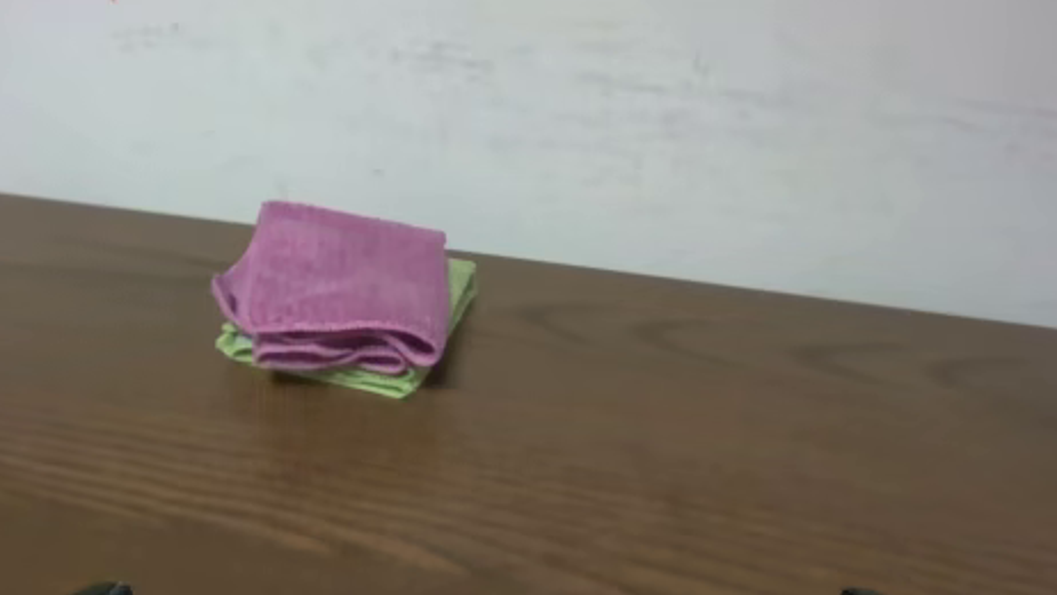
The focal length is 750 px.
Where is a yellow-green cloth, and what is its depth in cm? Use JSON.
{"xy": [408, 383], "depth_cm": 43.7}
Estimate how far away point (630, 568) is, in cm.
33.4
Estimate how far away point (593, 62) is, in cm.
57.5
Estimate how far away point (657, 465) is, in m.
0.400
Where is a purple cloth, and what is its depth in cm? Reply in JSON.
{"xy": [337, 291], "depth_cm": 42.3}
